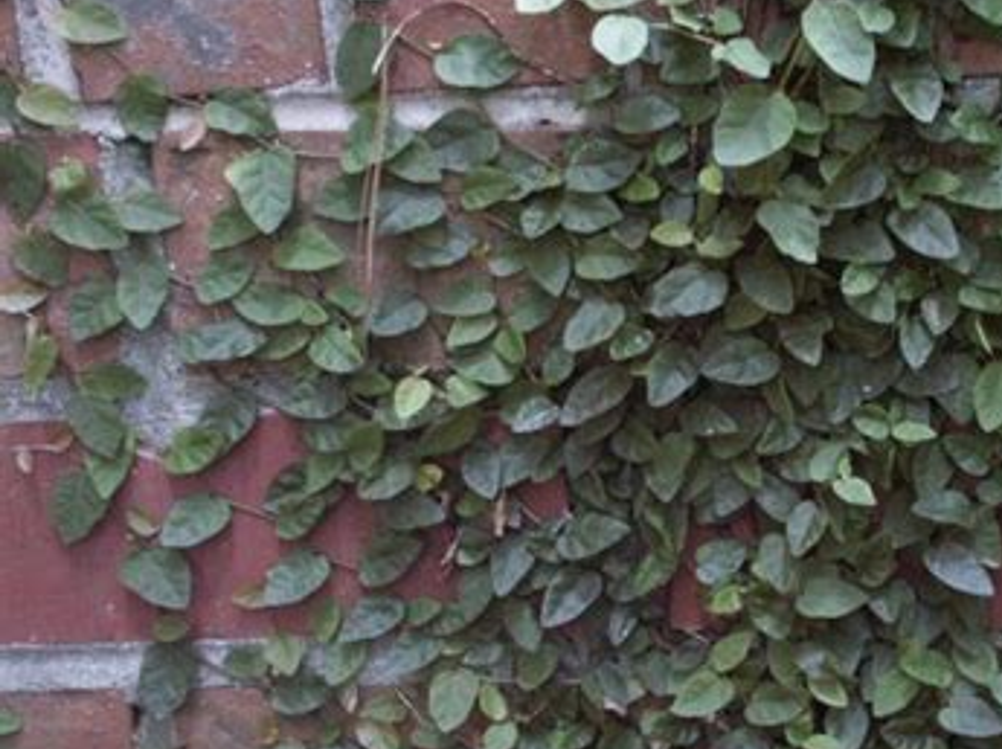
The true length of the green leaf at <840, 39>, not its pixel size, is 2.4 cm.
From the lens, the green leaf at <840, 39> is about 64.2 cm away.
